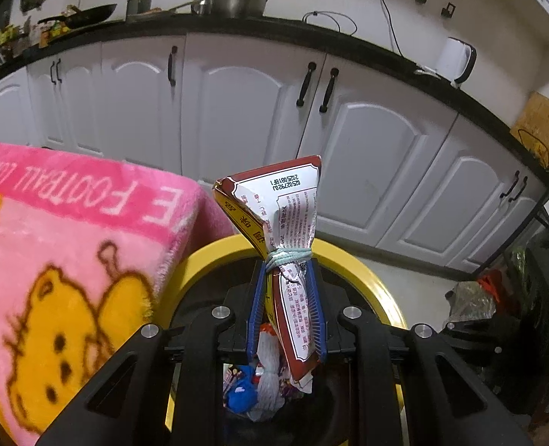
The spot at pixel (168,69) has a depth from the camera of 0.523 m.
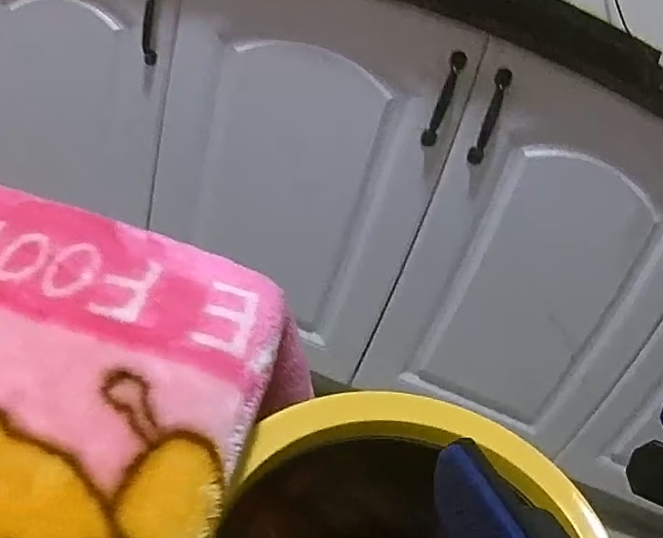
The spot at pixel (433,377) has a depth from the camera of 0.875 m.
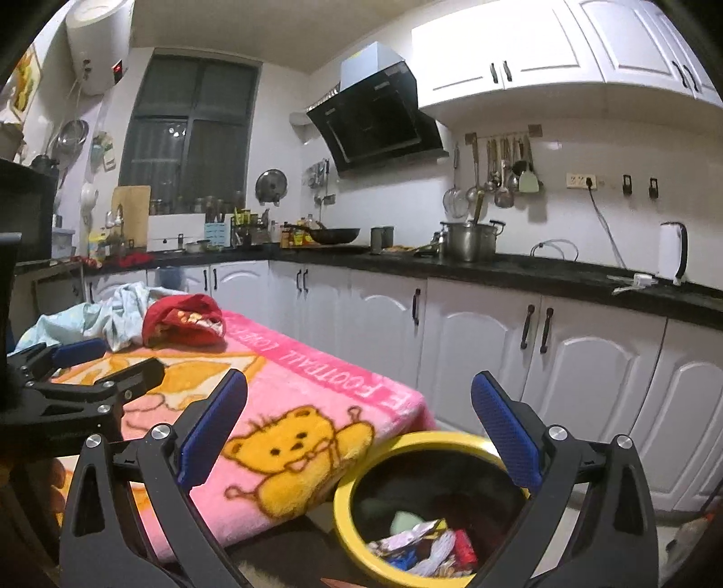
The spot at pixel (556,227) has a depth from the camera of 0.983 m.
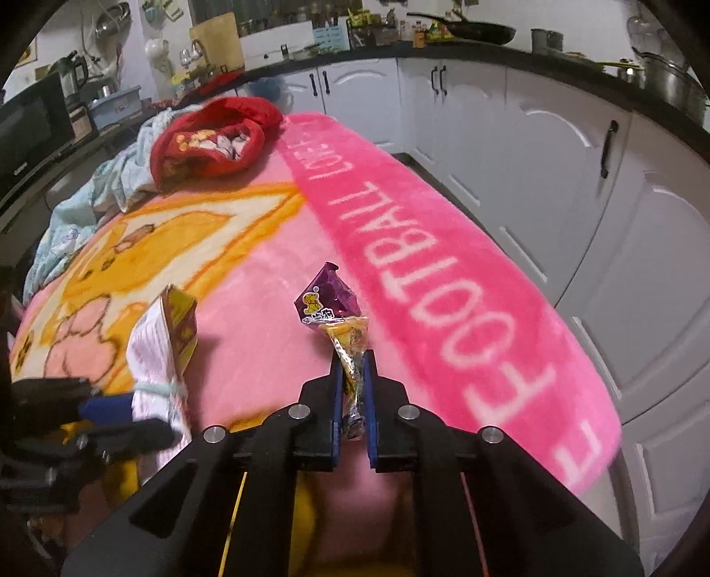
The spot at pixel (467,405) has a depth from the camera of 0.113 m.
